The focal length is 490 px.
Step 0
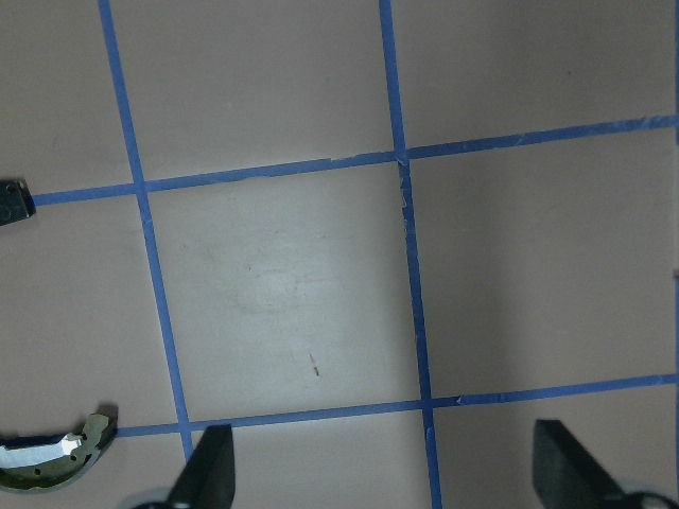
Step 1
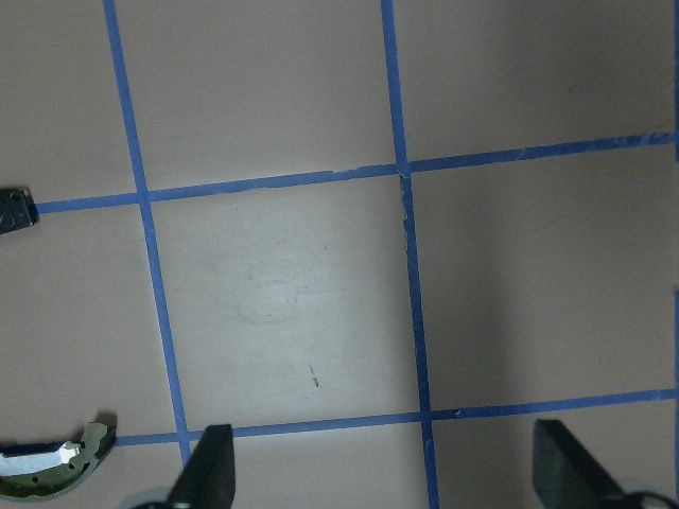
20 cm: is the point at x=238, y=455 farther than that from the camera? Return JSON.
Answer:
{"estimate": true}
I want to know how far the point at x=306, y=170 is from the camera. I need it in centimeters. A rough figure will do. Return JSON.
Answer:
{"estimate_cm": 44}
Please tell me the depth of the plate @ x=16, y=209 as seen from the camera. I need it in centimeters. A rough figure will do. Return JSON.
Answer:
{"estimate_cm": 45}
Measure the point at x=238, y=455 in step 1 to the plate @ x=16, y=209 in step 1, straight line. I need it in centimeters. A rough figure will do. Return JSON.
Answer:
{"estimate_cm": 31}
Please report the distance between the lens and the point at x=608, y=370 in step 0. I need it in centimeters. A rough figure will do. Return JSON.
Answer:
{"estimate_cm": 47}
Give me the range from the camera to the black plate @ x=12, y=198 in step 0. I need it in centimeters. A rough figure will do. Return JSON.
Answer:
{"estimate_cm": 44}
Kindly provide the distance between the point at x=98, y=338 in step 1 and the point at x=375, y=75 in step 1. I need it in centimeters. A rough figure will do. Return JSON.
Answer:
{"estimate_cm": 36}
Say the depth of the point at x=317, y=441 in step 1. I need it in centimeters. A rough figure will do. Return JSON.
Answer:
{"estimate_cm": 49}
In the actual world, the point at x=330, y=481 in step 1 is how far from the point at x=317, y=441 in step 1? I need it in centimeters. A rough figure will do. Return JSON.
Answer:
{"estimate_cm": 5}
